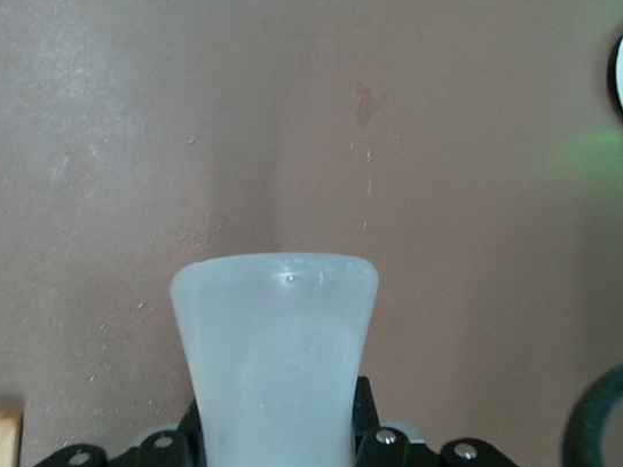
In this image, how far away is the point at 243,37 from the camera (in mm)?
346

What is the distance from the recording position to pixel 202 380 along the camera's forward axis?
5.46 inches

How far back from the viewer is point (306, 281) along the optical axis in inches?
5.40

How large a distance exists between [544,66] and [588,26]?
8.9 cm

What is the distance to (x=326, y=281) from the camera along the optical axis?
138mm

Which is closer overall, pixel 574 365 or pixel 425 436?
pixel 425 436

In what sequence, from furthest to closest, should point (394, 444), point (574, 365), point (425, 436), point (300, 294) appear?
point (574, 365), point (425, 436), point (300, 294), point (394, 444)

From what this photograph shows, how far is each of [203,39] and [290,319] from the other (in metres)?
0.275

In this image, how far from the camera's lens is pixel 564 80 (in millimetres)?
485

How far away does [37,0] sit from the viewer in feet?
0.960

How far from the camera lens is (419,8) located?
41.0 centimetres

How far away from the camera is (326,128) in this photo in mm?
375

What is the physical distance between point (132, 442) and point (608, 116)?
0.592 metres

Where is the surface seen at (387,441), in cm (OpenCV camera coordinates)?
(2.0, 5.4, 11.3)

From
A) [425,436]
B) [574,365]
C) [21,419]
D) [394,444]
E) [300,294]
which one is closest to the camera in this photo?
[394,444]

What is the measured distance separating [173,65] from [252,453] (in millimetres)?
286

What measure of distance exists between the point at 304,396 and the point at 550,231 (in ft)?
1.442

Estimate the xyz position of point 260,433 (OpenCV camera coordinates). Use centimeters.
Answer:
(-1.5, 5.8, 12.7)

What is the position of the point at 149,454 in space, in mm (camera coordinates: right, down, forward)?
(-40, 55, 110)

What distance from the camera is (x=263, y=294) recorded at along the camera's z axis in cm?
13.7

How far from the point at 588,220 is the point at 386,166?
27.4cm

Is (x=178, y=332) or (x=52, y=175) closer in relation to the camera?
(x=52, y=175)

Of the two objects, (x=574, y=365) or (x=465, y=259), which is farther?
(x=574, y=365)
